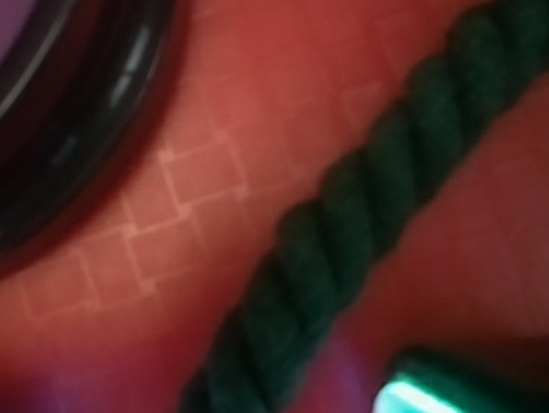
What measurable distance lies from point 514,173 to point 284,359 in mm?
42

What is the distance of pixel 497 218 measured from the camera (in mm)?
71

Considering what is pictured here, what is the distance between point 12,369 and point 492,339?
67mm

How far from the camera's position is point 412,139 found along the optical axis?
0.212 feet

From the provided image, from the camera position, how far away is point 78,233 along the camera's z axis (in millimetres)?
65

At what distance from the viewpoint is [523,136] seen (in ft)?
0.24

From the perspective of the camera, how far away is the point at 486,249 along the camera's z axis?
71 mm

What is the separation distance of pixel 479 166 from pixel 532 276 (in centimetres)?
1.7

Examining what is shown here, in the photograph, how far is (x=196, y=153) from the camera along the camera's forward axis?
0.222 feet

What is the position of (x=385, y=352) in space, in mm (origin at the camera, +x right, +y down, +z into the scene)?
(15, 20, 68)

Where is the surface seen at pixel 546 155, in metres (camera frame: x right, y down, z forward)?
(0.038, -0.007, 0.073)

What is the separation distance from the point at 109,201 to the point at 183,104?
0.02m

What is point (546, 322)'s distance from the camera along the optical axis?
7.0 cm

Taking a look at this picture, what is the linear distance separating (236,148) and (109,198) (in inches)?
0.76

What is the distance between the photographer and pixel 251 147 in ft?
0.23

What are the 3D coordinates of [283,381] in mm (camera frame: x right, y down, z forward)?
(1, 22, 60)

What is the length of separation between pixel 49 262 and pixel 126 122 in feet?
0.08

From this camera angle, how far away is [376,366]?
0.07 m
